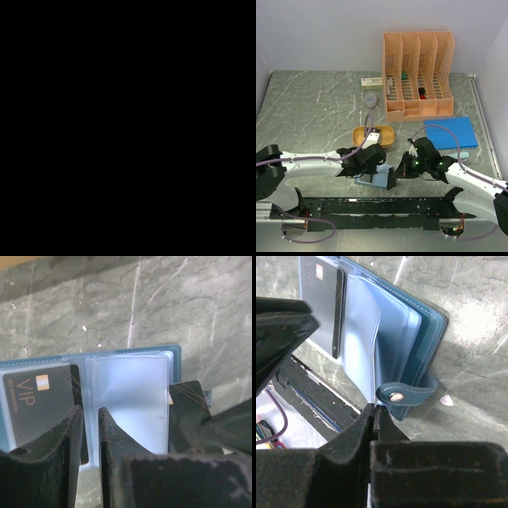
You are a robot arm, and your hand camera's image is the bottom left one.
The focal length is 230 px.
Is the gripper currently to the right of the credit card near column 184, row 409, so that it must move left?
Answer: no
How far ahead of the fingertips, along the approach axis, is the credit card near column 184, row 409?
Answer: 0.4 in
